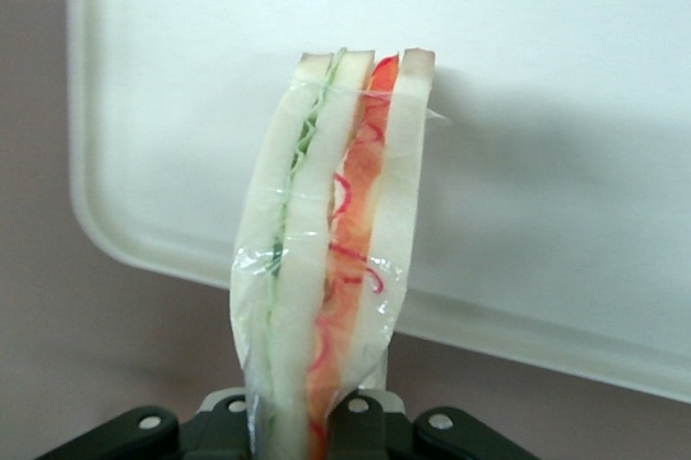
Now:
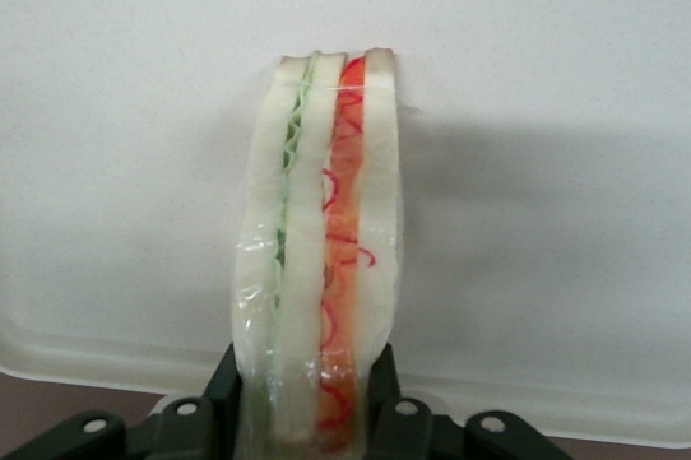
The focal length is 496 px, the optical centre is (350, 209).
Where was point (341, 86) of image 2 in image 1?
moved
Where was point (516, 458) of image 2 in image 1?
on the gripper
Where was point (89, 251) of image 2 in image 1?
[208, 149]
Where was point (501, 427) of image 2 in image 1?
on the gripper
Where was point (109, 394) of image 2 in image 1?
[205, 291]
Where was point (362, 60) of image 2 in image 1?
moved
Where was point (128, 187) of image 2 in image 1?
[253, 88]
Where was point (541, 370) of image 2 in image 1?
[637, 323]
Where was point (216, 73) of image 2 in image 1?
out of view
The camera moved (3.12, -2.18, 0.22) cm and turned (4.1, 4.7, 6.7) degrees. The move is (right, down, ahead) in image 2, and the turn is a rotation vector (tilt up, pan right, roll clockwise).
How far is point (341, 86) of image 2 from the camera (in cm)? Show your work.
Same point in image 1: it moved, so can't triangulate
Depth ≈ 17.4 cm
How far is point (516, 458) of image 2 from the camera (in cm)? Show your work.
Same point in image 1: it moves with the camera, so can't triangulate
Depth ≈ 9.7 cm
